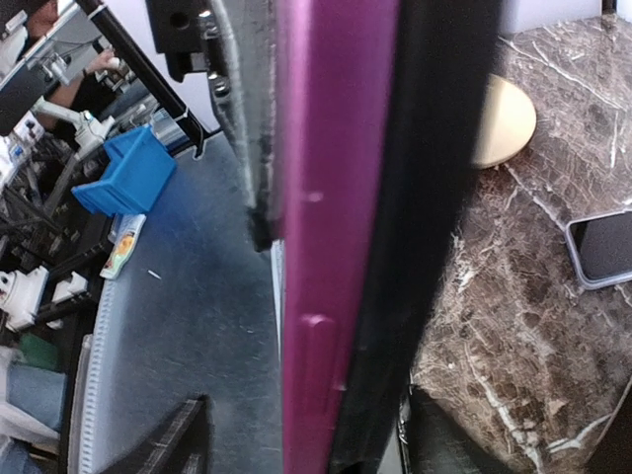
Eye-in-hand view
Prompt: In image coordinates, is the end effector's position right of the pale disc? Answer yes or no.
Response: No.

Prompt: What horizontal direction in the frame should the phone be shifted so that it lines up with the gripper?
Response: left

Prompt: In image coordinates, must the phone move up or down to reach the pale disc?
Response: up

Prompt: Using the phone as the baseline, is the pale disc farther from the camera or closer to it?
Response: farther

